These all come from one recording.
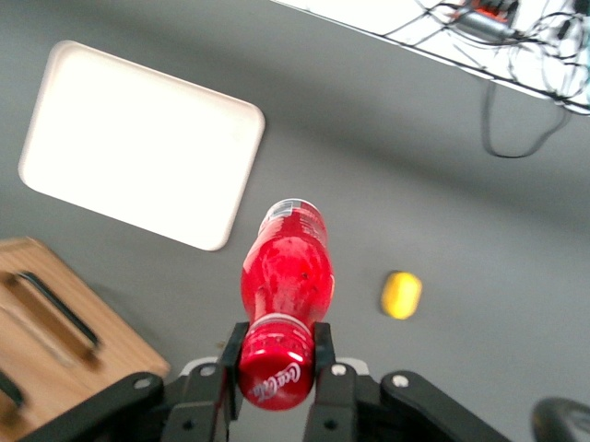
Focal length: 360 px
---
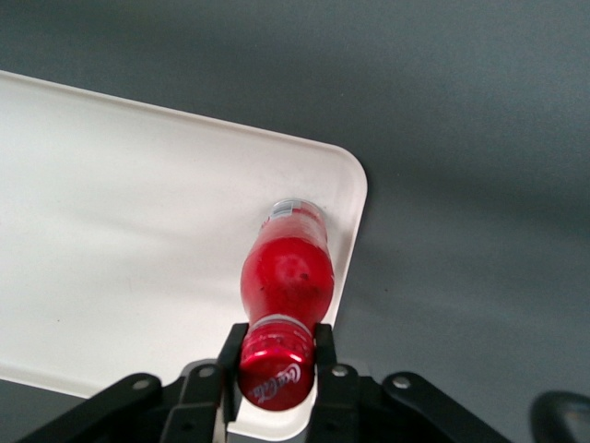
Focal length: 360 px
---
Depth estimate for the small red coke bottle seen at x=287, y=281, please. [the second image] about 15.9cm
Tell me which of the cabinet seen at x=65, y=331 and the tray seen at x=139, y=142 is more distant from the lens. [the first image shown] the tray
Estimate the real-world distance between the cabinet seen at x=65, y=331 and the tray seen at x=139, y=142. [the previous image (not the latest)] about 32.4cm
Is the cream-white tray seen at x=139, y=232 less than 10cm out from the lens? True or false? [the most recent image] false
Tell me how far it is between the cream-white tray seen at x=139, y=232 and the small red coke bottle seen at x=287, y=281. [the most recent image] about 20.1cm
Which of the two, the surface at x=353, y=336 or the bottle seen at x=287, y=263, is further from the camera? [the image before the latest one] the surface at x=353, y=336
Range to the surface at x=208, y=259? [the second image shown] about 31.0cm
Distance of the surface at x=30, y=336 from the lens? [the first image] about 47.8cm
